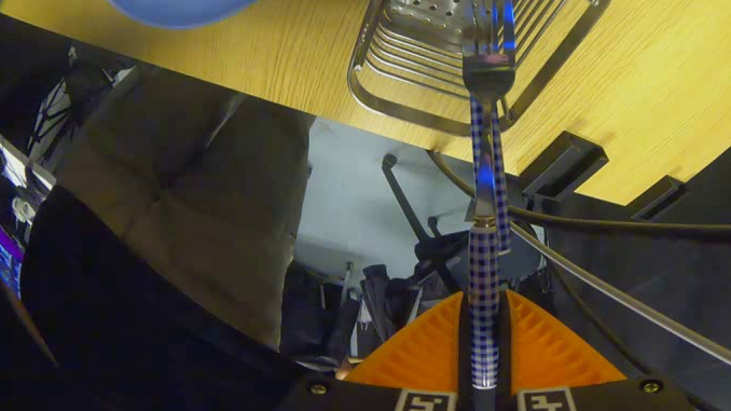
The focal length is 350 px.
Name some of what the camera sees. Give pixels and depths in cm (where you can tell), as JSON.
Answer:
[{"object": "wooden table", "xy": [705, 27], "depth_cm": 13.2}, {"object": "fork", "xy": [490, 65], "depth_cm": 12.2}, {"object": "wire cutlery holder", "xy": [392, 70]}]

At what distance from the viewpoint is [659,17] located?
0.471 ft

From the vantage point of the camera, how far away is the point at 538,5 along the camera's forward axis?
16.6cm

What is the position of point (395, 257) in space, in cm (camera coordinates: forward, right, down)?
(207.0, 16.2, 34.8)

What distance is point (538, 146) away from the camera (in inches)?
10.95

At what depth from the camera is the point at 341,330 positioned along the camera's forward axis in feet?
4.095

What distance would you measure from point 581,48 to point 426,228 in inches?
63.22

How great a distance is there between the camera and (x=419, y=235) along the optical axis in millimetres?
1128

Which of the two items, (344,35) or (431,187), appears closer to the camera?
(344,35)

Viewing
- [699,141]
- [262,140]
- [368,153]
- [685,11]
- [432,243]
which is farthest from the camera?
[368,153]

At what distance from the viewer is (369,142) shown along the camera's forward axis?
132.5 cm

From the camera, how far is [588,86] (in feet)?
0.699

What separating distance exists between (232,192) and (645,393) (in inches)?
18.77

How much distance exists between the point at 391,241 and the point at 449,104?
1.697 metres

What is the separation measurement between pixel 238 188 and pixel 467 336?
16.64 inches

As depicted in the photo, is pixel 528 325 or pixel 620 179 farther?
pixel 620 179

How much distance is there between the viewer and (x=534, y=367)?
0.081 metres

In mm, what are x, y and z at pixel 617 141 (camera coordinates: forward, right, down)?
(257, 226, -63)
